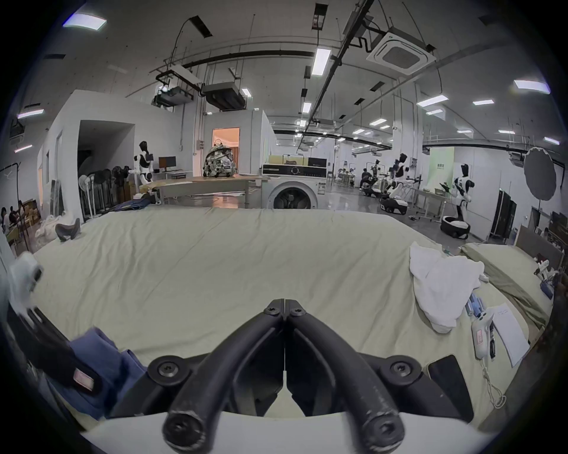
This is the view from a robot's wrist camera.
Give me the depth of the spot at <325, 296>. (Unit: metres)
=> 0.33
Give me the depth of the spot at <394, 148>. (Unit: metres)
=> 5.23
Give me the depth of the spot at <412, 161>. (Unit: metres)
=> 4.84
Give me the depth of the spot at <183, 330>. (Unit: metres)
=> 0.22
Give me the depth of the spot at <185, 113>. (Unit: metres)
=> 4.58
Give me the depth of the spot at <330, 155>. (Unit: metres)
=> 7.22
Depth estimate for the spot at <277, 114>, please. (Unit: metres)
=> 6.86
